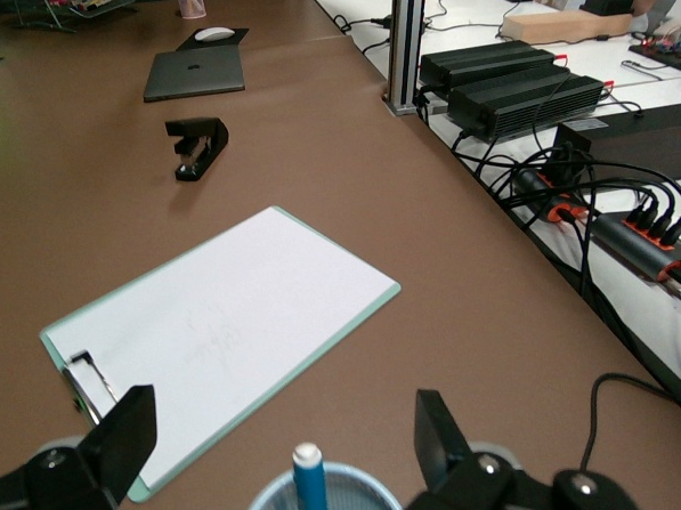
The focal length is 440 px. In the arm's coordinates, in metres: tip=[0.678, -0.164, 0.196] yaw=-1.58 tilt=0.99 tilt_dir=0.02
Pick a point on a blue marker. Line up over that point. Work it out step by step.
Blue marker: at (308, 476)
Where the gripper would land: (307, 494)
Offset right in the picture: about 0.001 m
Offset up in the picture: about 0.006 m
Picture right, in the arm's axes = (cos(yaw), sin(yaw)) = (cos(-1.58), sin(-1.58)) = (-0.009, -1.000)
Picture up, in the arm's axes = (-sin(yaw), cos(yaw)) = (1.000, -0.009)
Move = offset right * picture right + offset up * picture up = 0.001 * (-0.009, -1.000) + 0.006 * (1.000, -0.009) = (0.006, -0.001) m
New position = tip + move = (0.678, -0.164) + (0.006, -0.001) = (0.684, -0.165) m
Distance to move = sqrt(0.006^2 + (-0.001)^2) = 0.006 m
Already lined up (within 0.02 m)? 0.006 < 0.02, so yes
